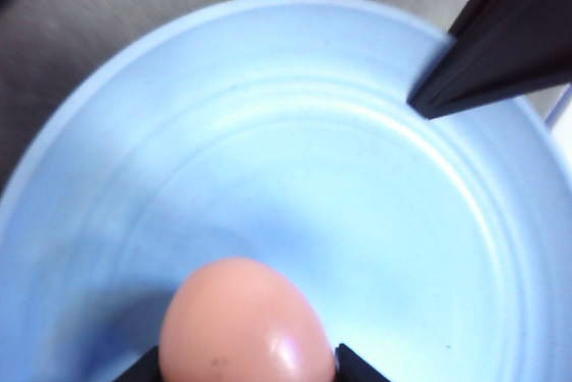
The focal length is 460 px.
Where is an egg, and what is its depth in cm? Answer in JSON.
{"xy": [247, 374], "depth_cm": 9.8}
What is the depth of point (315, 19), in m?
0.13
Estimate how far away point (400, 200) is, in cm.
16.9
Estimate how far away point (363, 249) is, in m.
0.17
